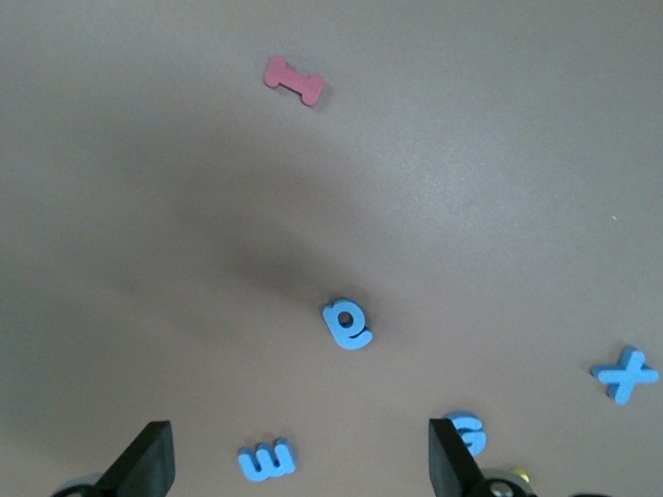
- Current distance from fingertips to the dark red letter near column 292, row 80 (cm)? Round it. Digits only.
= 19
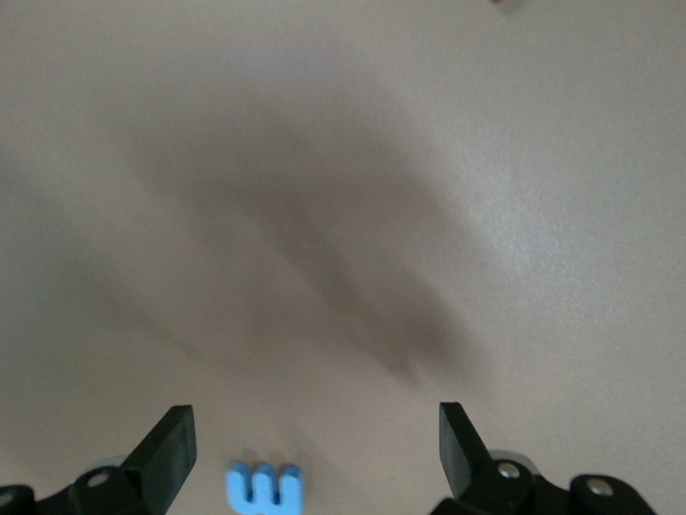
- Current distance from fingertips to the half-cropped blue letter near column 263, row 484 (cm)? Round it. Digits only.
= 7
